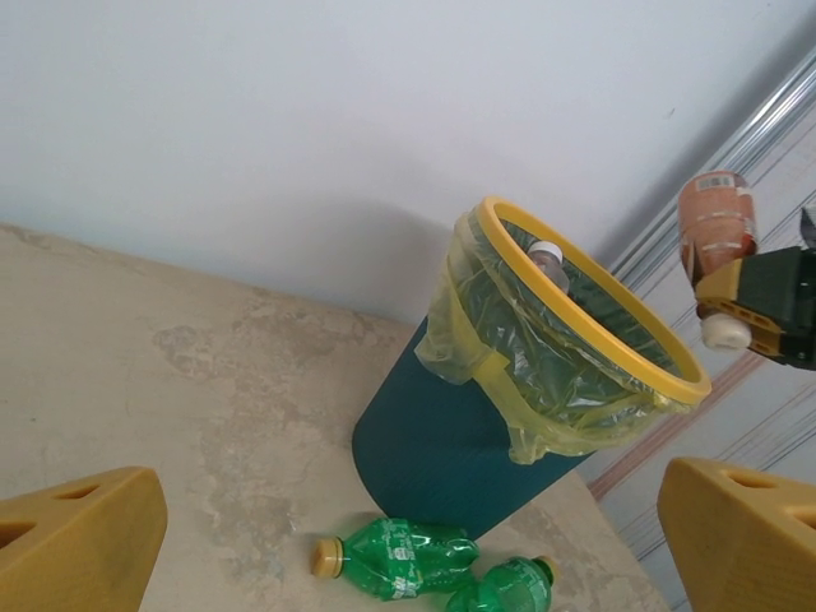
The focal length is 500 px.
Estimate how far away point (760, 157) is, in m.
0.789
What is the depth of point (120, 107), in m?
0.530
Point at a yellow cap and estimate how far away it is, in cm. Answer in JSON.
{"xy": [327, 557], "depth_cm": 41.4}
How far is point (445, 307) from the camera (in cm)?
45.1
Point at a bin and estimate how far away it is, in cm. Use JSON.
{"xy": [435, 440], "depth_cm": 47.4}
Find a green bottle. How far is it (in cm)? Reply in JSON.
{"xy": [398, 560], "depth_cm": 43.9}
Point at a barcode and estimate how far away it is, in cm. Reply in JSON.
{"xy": [712, 181], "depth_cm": 43.6}
